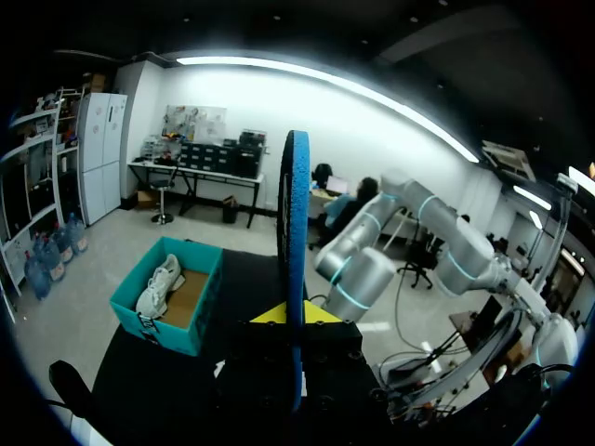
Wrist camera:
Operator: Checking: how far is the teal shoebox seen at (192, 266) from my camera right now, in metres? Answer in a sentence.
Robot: The distance from the camera to the teal shoebox seen at (192, 266) comes out to 0.75m.
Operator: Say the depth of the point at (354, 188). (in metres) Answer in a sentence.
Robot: The depth of the point at (354, 188) is 3.21m.
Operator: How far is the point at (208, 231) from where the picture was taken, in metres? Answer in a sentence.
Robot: The range from the camera to the point at (208, 231) is 2.50m.
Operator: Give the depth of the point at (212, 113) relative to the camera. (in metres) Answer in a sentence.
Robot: The point at (212, 113) appears at a camera distance of 2.52m.
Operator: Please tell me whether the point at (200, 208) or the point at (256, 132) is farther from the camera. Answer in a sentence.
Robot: Between the point at (200, 208) and the point at (256, 132), the one lying at greater depth is the point at (200, 208).
